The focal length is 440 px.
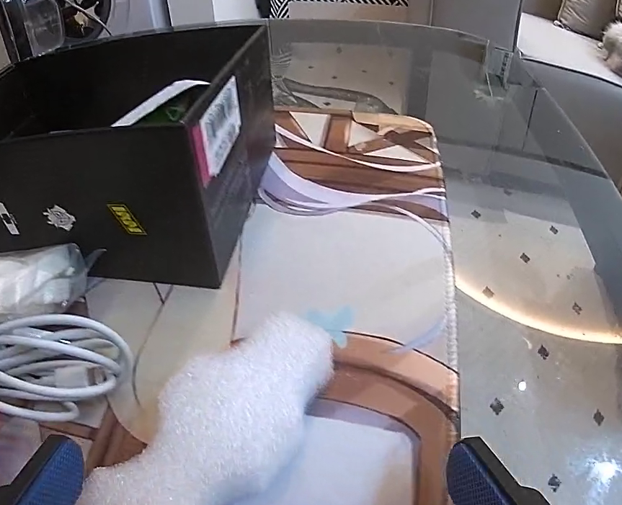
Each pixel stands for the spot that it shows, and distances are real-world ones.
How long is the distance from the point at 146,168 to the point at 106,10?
1195 millimetres

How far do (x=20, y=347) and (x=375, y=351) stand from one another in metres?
0.126

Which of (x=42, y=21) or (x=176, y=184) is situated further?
(x=42, y=21)

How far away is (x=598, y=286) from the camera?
0.598ft

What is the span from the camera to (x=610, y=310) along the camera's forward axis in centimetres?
17.2

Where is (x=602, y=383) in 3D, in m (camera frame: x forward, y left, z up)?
(0.145, -0.120, -0.047)

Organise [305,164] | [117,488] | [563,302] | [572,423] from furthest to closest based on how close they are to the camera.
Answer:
[305,164] > [563,302] > [572,423] > [117,488]

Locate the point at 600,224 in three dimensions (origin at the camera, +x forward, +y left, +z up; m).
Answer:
(0.217, -0.168, 0.023)

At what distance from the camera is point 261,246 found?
194mm

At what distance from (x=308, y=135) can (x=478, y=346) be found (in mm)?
165

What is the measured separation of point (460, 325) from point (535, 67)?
844 mm

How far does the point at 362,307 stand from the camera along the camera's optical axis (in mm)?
168

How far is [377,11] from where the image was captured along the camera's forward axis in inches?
56.21

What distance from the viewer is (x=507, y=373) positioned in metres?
0.148

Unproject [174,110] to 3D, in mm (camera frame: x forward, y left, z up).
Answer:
(144, 46, 51)

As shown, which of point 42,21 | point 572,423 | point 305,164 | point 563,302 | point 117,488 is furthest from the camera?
point 42,21

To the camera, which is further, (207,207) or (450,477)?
(207,207)

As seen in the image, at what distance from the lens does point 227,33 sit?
0.688ft

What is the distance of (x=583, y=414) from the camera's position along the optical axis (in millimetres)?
136

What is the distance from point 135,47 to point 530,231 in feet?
0.764

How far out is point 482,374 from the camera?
0.485ft

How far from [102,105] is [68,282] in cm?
14.9

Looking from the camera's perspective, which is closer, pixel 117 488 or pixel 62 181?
pixel 117 488
